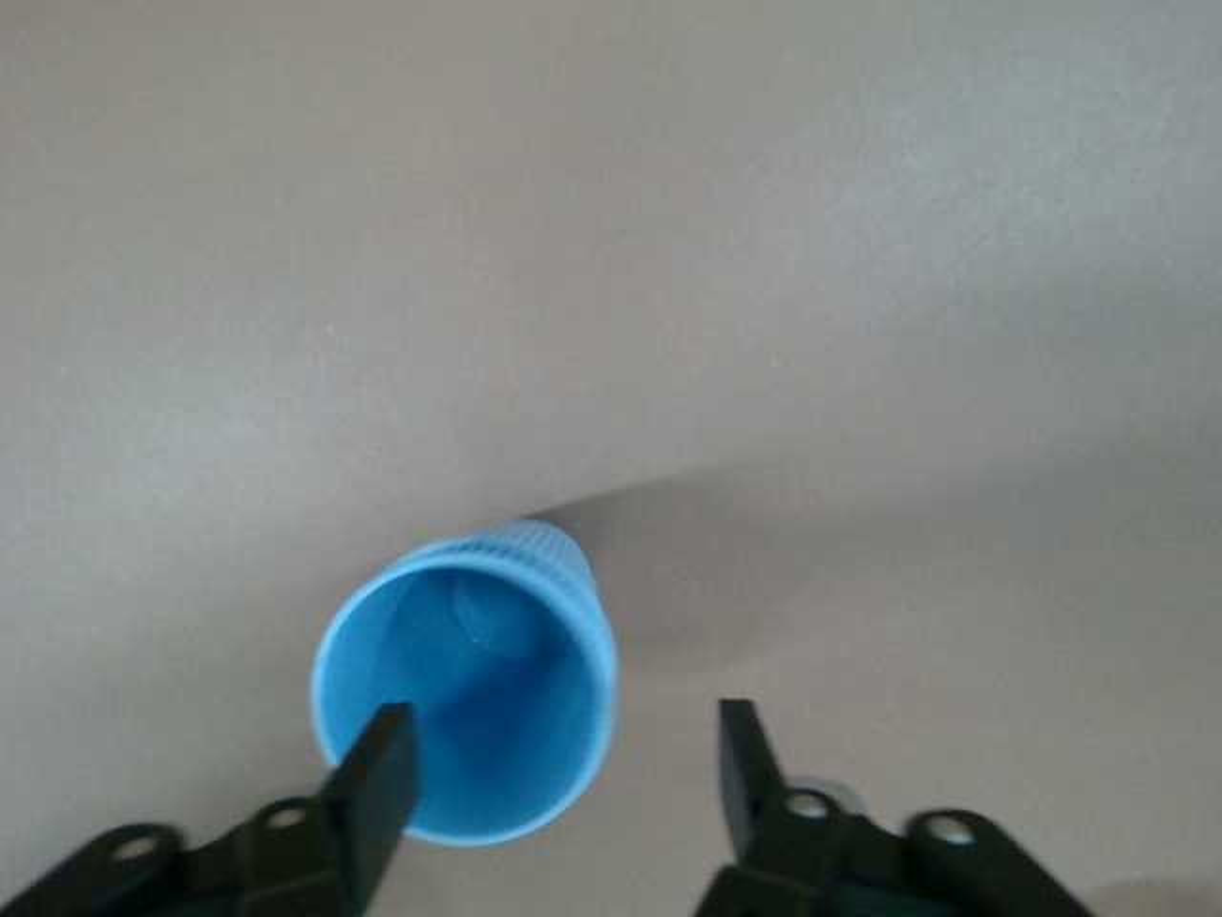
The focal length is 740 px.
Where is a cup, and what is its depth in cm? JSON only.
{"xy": [482, 629], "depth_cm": 31.5}
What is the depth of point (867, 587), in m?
0.32
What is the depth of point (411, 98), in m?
0.30
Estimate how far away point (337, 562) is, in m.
0.34
